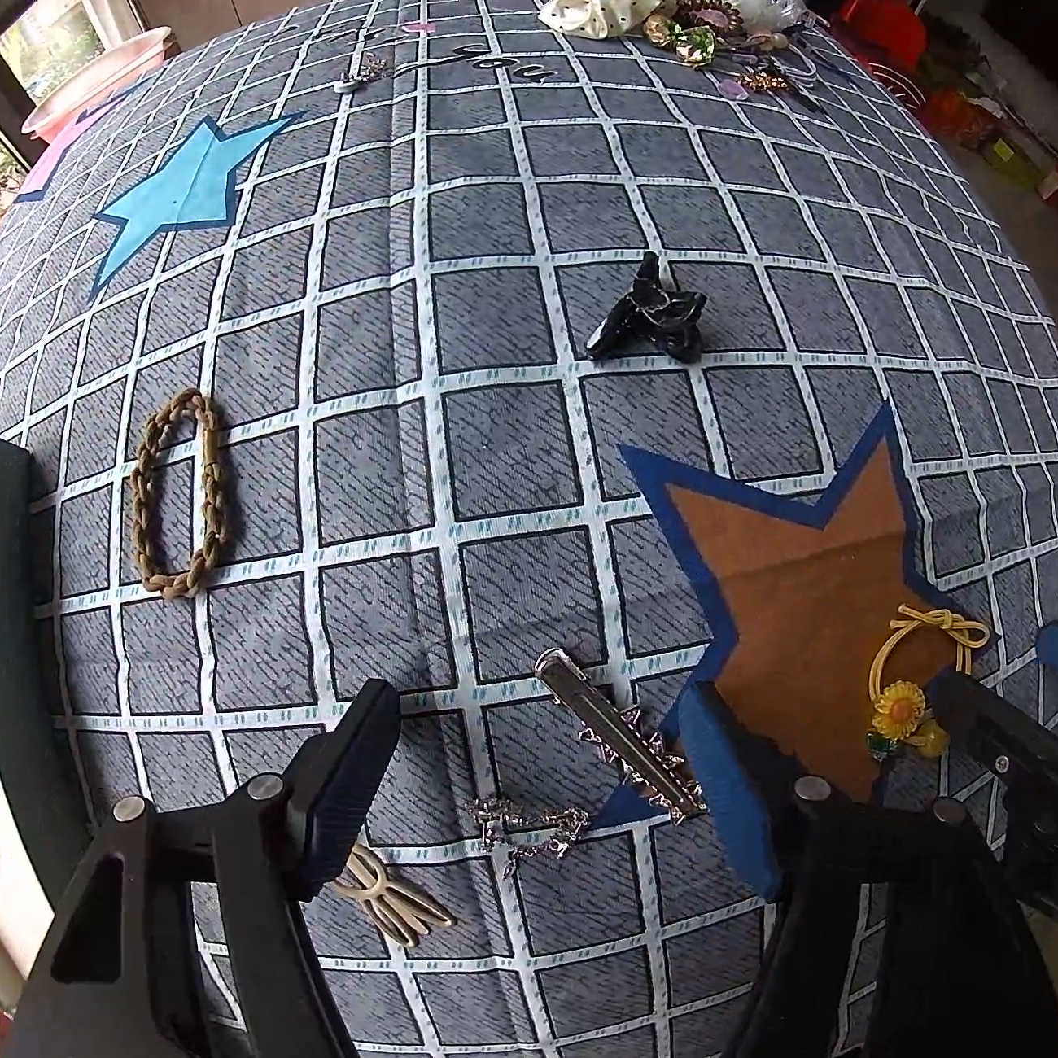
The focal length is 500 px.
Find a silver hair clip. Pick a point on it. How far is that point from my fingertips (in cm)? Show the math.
Where the fingertips would meet: pixel (537, 686), depth ≈ 13.1 cm
Silver hair clip: pixel (648, 762), depth ≈ 12.4 cm
Forward = object depth - fingertip depth = 12.4 - 13.1 = -0.7 cm
Right of the fingertips ≈ 2.9 cm
Down from the fingertips ≈ 2.0 cm
Distance = sqrt(forward^2 + right^2 + down^2) = sqrt((-0.7)^2 + 2.9^2 + 2.0^2) = 3.6 cm
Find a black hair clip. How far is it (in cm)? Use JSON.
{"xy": [653, 313], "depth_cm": 12.6}
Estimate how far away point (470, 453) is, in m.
0.13
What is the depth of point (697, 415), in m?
0.14
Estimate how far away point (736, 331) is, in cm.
14.4
